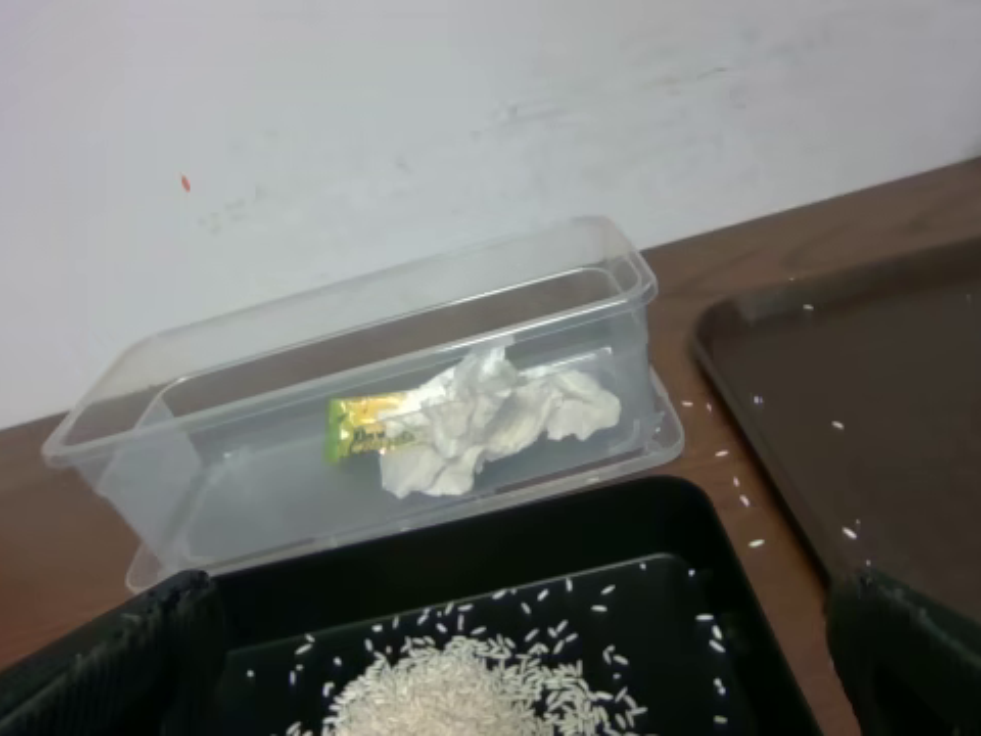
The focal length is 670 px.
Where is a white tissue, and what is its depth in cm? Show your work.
Position in the image: (483, 409)
Opposite edges: (381, 462), (581, 372)
Size in the image = √((581 - 381)² + (462 - 372)²) = 219 px
Actual size ≈ 12.1 cm
Distance = focal length × actual size / size in the image = 670 × 12.1 / 219 = 37.0 cm
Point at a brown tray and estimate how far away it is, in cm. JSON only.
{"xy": [977, 350], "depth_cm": 37.8}
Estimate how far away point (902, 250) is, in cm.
50.5
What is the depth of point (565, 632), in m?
0.284
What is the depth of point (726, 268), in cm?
54.8
